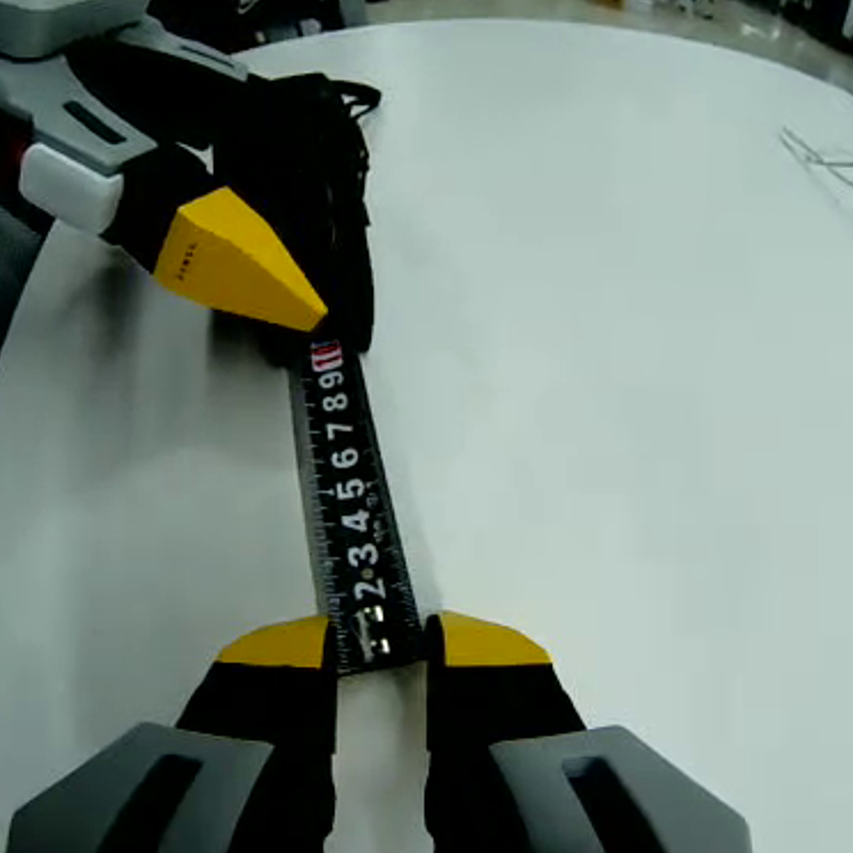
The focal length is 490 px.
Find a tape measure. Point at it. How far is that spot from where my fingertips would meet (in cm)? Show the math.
Where the fingertips would meet: at (396, 599), depth ≈ 12.5 cm
Tape measure: at (365, 592), depth ≈ 10.9 cm
Ahead = object depth - fingertip depth = 10.9 - 12.5 = -1.6 cm
Right of the fingertips ≈ -0.8 cm
Down from the fingertips ≈ -1.0 cm
Total distance = √(ahead² + right² + down²) = √((-1.6)² + (-0.8)² + (-1.0)²) = 2.0 cm
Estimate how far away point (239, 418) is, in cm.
16.3
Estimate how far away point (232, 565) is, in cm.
13.6
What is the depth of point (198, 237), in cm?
11.8
